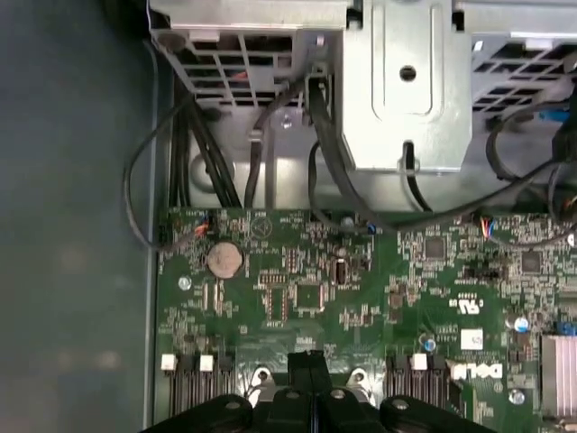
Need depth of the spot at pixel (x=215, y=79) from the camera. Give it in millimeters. 181
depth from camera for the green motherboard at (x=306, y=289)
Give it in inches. 8.2
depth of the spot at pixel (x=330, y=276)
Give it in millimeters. 209
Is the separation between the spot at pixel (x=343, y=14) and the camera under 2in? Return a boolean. False
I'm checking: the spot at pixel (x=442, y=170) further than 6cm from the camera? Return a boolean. True
